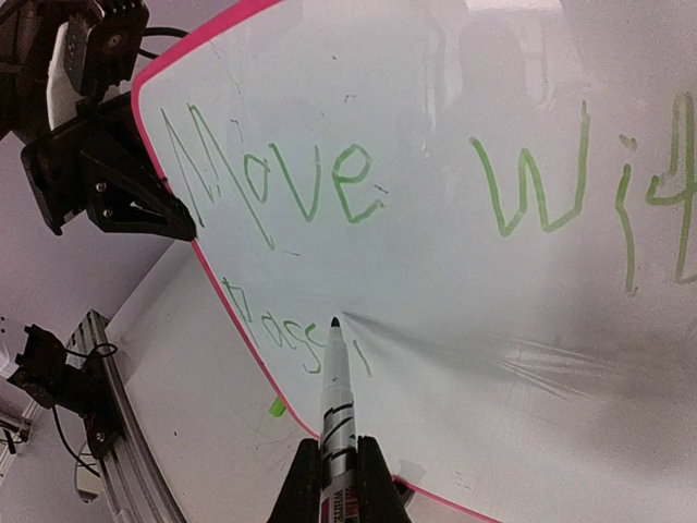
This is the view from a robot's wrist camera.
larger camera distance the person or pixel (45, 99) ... Not in the image
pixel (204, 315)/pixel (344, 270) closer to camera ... Pixel (344, 270)
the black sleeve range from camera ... Can't see any black sleeve
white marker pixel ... (335, 403)
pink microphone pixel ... Not in this picture
